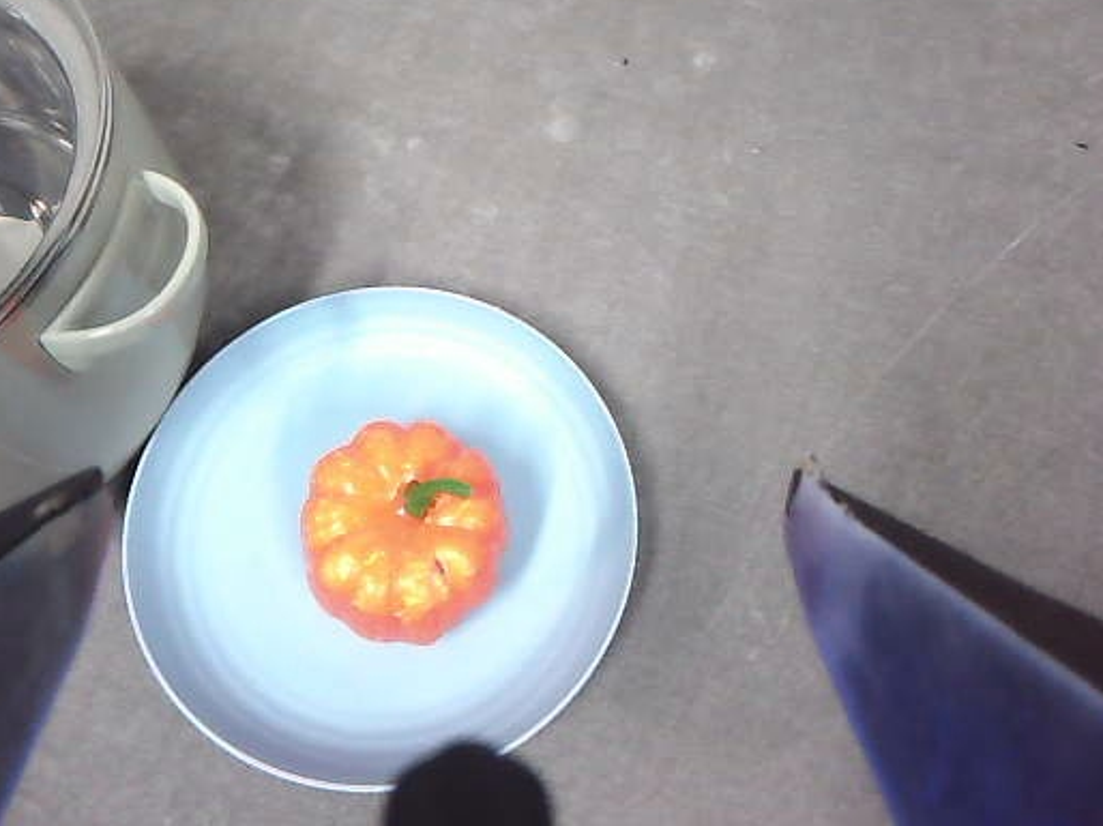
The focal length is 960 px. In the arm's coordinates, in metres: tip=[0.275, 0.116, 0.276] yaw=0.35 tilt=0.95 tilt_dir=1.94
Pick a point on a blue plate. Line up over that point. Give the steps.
Blue plate: pixel (322, 706)
Where the gripper would land: (462, 765)
Offset right in the image ≈ -0.052 m
Offset up in the image ≈ 0.022 m
Image right, in the arm's axes = (cos(yaw), sin(yaw)) = (cos(0.35), sin(0.35)) = (0.939, 0.343)
Image up, in the arm's axes = (-sin(yaw), cos(yaw)) = (-0.343, 0.939)
Move = offset right * image right + offset up * image up = -0.052 * (0.939, 0.343) + 0.022 * (-0.343, 0.939) = (-0.056, 0.003) m
New position = tip + move = (0.275, 0.116) + (-0.056, 0.003) = (0.219, 0.119) m
Length of the move = sqrt((-0.056)^2 + 0.003^2) = 0.056 m
Lined up before the move (within 0.02 m)? 0.056 >= 0.02, so no
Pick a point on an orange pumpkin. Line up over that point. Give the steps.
Orange pumpkin: pixel (404, 524)
Where the gripper would land: (462, 765)
Offset right in the image ≈ -0.020 m
Offset up in the image ≈ 0.071 m
Image right, in the arm's axes = (cos(yaw), sin(yaw)) = (cos(0.35), sin(0.35)) = (0.939, 0.343)
Image up, in the arm's axes = (-sin(yaw), cos(yaw)) = (-0.343, 0.939)
Move = offset right * image right + offset up * image up = -0.020 * (0.939, 0.343) + 0.071 * (-0.343, 0.939) = (-0.043, 0.060) m
New position = tip + move = (0.275, 0.116) + (-0.043, 0.060) = (0.232, 0.176) m
Length of the move = sqrt((-0.043)^2 + 0.060^2) = 0.074 m
Lined up before the move (within 0.02 m)? 0.074 >= 0.02, so no
